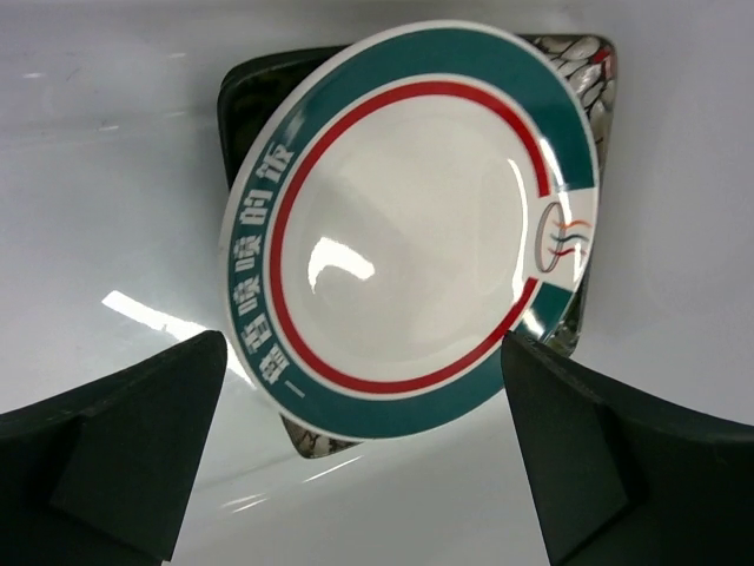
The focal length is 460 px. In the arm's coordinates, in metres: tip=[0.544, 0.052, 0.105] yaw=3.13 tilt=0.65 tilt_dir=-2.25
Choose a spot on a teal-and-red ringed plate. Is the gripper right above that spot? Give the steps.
Teal-and-red ringed plate: pixel (412, 224)
Going straight down, the gripper lands at: (303, 274)
Gap right in the picture: about 0.057 m
Gap up in the picture: about 0.015 m
Picture right, in the arm's axes = (cos(yaw), sin(yaw)) = (cos(3.13), sin(3.13)) = (-1.000, 0.012)
Picture up, in the arm's axes = (-sin(yaw), cos(yaw)) = (-0.012, -1.000)
Move = gap right * picture right + gap up * picture up = 0.057 * (-1.000, 0.012) + 0.015 * (-0.012, -1.000) = (-0.057, -0.014) m
New position = tip + move = (0.544, 0.052) + (-0.057, -0.014) = (0.487, 0.038) m
Distance to move = sqrt((-0.057)^2 + (-0.014)^2) = 0.059 m
Lined up (within 0.02 m)? 0.059 >= 0.02, so no
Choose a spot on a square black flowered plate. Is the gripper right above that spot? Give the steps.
Square black flowered plate: pixel (571, 66)
Going straight down, the gripper lands at: (303, 274)
Gap right in the picture: about 0.131 m
Gap up in the picture: about 0.087 m
Picture right, in the arm's axes = (cos(yaw), sin(yaw)) = (cos(3.13), sin(3.13)) = (-1.000, 0.012)
Picture up, in the arm's axes = (-sin(yaw), cos(yaw)) = (-0.012, -1.000)
Move = gap right * picture right + gap up * picture up = 0.131 * (-1.000, 0.012) + 0.087 * (-0.012, -1.000) = (-0.132, -0.085) m
New position = tip + move = (0.544, 0.052) + (-0.132, -0.085) = (0.412, -0.033) m
Distance to move = sqrt((-0.132)^2 + (-0.085)^2) = 0.157 m
Lined up (within 0.02 m)? 0.157 >= 0.02, so no
